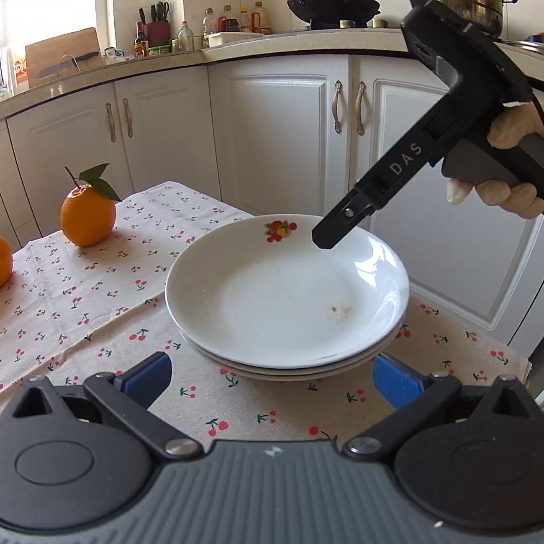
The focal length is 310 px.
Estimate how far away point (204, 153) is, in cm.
115.5
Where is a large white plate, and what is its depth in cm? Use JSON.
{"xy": [254, 293], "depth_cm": 26.1}
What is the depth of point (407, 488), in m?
0.041
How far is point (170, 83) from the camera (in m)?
0.906
